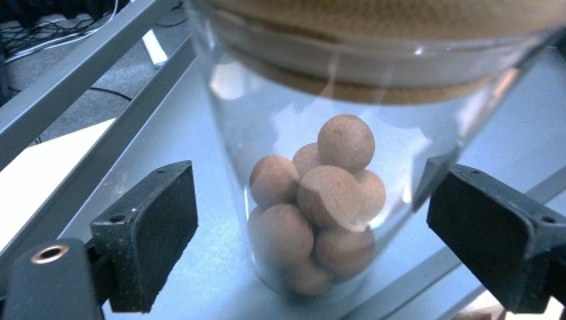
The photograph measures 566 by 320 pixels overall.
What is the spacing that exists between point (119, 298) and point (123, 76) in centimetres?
150.9

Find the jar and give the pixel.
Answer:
(334, 166)

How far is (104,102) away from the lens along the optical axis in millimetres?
1194

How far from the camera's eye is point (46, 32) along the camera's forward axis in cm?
155.6

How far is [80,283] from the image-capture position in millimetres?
51

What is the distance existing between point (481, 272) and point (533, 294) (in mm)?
12

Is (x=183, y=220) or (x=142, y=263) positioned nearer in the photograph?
(x=142, y=263)

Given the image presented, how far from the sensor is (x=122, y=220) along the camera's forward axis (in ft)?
0.21

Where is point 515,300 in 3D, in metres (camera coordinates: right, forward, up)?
(0.054, 0.067, -0.033)

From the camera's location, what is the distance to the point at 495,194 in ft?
0.24

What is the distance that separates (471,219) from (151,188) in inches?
3.43

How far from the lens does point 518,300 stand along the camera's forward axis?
6.6 cm

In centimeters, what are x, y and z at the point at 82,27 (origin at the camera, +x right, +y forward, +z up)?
(-113.3, 161.7, 75.0)

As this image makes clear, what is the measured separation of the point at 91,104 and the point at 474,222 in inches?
54.54

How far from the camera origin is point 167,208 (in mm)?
79

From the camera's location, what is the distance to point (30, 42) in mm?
1494

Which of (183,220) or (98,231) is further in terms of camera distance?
(183,220)
